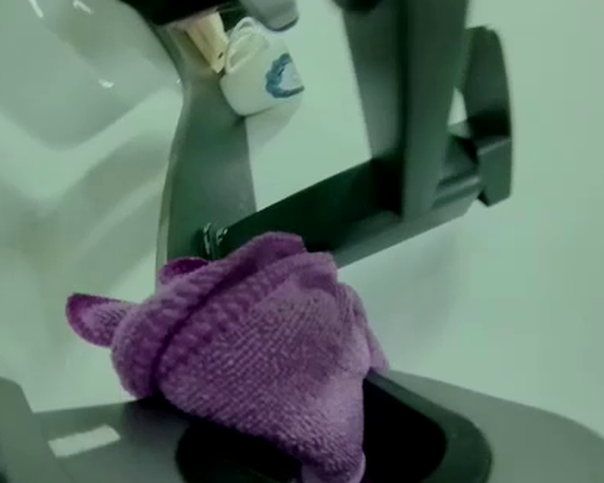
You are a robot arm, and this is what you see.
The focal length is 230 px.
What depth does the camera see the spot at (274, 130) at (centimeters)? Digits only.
28.9
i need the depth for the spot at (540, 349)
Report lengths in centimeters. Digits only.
9.9
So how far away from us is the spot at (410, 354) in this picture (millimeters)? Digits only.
139
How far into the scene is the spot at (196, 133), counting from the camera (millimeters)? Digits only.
187
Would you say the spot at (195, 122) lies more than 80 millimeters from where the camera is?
yep
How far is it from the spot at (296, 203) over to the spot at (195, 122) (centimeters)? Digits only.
14.4
